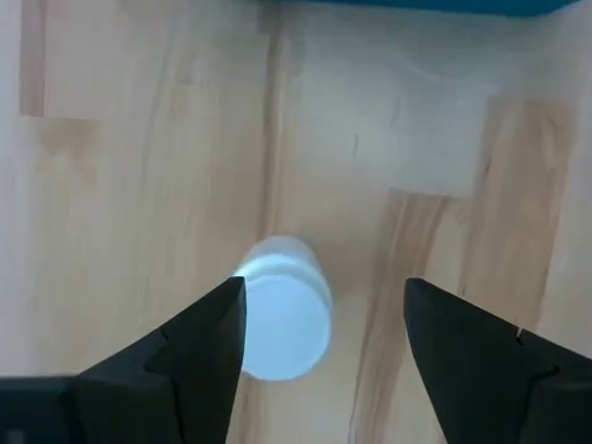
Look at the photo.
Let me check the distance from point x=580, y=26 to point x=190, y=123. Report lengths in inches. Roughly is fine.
Around 8 inches, point to point.

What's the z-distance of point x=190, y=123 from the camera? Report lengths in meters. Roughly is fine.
The camera is 0.20 meters from point x=190, y=123.

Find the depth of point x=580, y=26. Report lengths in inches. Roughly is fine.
I'd say 8 inches.

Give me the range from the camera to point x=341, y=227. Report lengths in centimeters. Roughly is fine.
About 21 centimeters from the camera.

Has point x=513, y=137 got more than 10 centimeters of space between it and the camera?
Yep

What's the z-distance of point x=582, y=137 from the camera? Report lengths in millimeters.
It's 205 millimeters away.

